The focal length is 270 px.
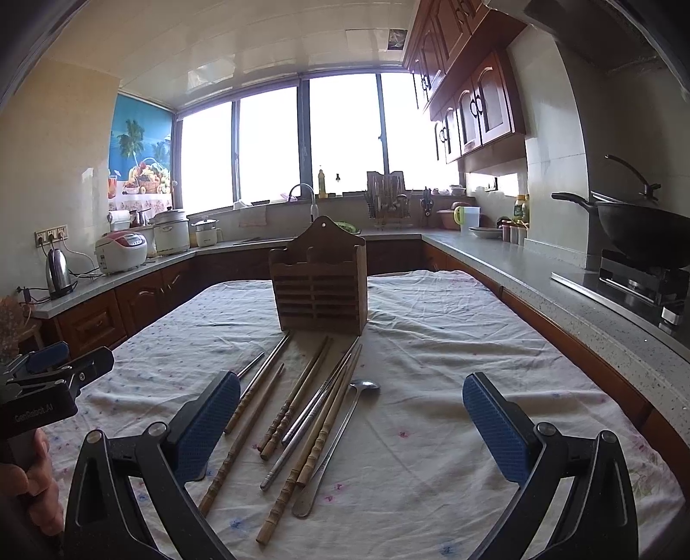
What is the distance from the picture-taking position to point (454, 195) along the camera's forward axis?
1750mm

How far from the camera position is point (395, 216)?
1.670 metres

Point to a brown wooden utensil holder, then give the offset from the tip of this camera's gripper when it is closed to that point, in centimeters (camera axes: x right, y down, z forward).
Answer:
(321, 284), offset (-4.3, -5.1, 25.4)

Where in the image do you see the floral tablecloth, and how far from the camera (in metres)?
[431, 366], 0.298 metres

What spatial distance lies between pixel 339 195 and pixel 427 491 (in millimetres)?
1942

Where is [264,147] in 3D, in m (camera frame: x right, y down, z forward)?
(-0.700, -1.197, 1.844)

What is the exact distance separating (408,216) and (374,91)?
3.699 feet

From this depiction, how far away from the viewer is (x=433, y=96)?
3.867 ft

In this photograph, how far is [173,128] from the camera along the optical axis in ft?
5.579

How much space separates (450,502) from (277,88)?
98.07 inches

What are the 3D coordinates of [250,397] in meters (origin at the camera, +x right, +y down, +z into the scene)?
(-0.107, 0.109, 0.254)

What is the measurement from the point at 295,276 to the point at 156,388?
0.259 meters

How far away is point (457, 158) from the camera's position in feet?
4.285

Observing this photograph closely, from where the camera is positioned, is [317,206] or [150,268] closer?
[150,268]

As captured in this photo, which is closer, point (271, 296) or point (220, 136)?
point (271, 296)

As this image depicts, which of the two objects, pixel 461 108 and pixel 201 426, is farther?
pixel 461 108

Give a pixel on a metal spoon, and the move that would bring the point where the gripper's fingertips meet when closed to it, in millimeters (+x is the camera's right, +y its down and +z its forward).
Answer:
(341, 435), offset (-9, 85, 77)

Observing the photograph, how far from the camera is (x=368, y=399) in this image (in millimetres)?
251

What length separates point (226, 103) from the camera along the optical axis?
1.702m

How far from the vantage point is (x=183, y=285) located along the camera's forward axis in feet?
4.346

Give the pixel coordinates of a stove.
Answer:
[640,279]
